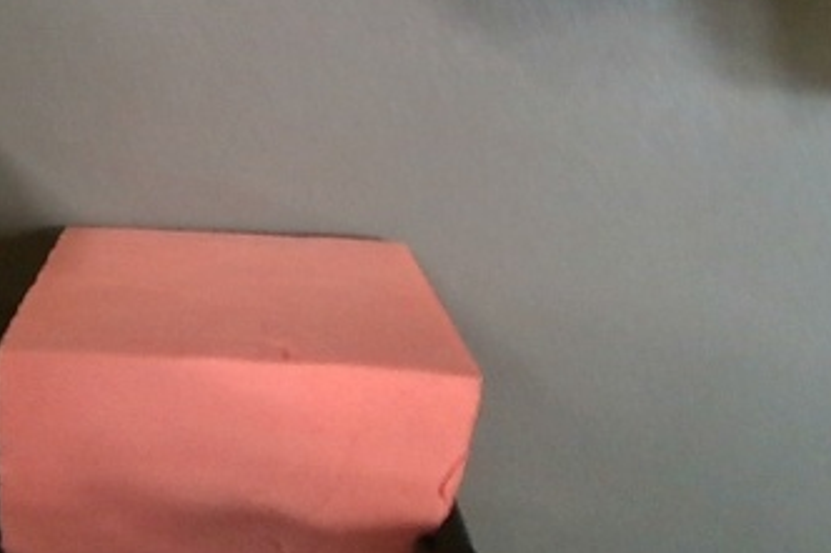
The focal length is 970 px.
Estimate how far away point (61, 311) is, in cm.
13.1
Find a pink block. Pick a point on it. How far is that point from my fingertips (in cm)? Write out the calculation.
Where the fingertips would meet: pixel (224, 542), depth ≈ 16.4 cm
Pink block: pixel (236, 416), depth ≈ 12.1 cm
Ahead = object depth − fingertip depth = 12.1 − 16.4 = -4.3 cm
Right of the fingertips ≈ 0.4 cm
Down from the fingertips ≈ -3.2 cm
Distance = √(ahead² + right² + down²) = √((-4.3)² + 0.4² + (-3.2)²) = 5.4 cm
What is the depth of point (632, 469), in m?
0.200
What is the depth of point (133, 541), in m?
0.125
